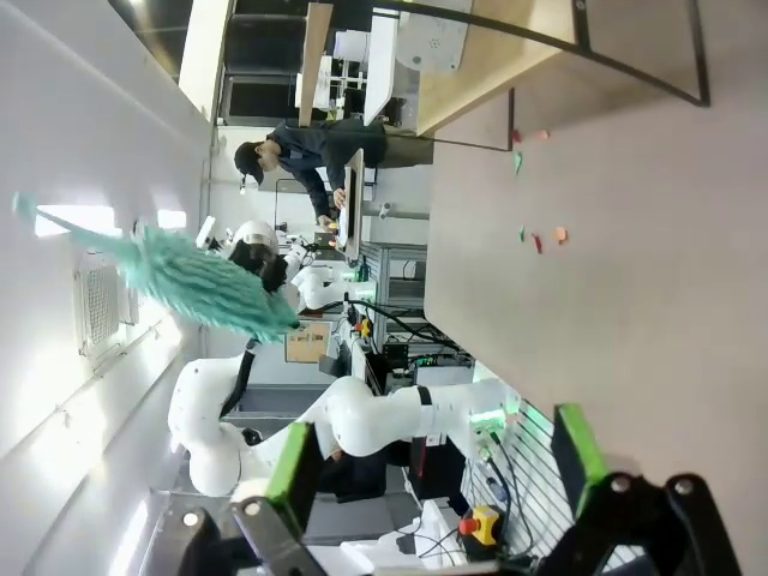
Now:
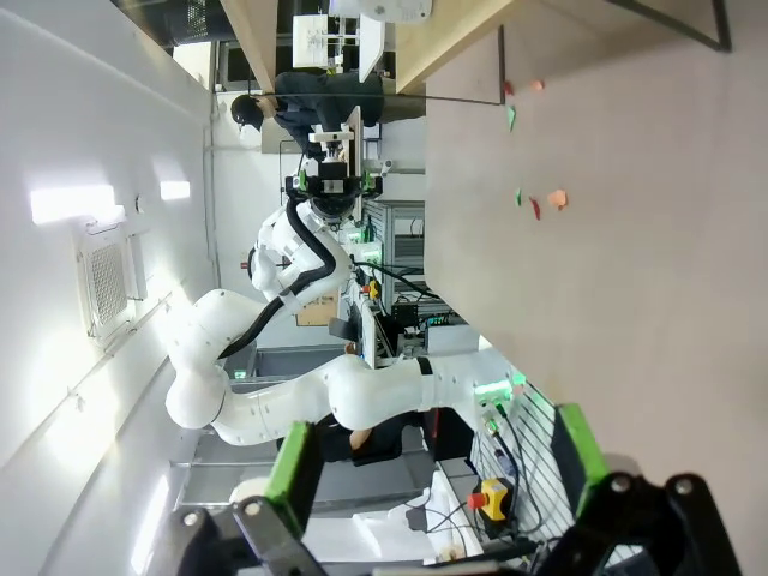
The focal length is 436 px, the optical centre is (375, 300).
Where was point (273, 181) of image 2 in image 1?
[267, 219]
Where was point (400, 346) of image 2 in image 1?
[388, 385]
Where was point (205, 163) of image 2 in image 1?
[202, 196]
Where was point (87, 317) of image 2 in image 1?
[79, 335]
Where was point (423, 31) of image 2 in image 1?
[450, 81]
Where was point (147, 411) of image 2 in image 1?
[132, 434]
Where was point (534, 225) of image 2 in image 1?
[536, 258]
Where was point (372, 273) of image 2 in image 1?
[366, 311]
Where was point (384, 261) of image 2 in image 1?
[378, 300]
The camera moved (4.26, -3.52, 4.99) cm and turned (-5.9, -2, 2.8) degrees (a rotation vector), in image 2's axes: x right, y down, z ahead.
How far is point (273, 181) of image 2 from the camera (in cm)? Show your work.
Same point in image 1: (267, 219)
Lens distortion: small
With the camera's turn undone = (267, 219) rotated by (5.9, 2, -2.8) degrees = (276, 178)
Shift in x = 276 − 273 = 3 px, too small to triangulate
Estimated depth ≈ 563.0 cm
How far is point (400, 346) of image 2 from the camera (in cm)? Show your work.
Same point in image 1: (388, 385)
Lens distortion: small
With the camera's turn undone = (388, 385) rotated by (5.9, 2, -2.8) degrees = (406, 338)
Shift in y = 338 − 346 = -8 px, too small to triangulate
Estimated depth ≈ 238.2 cm
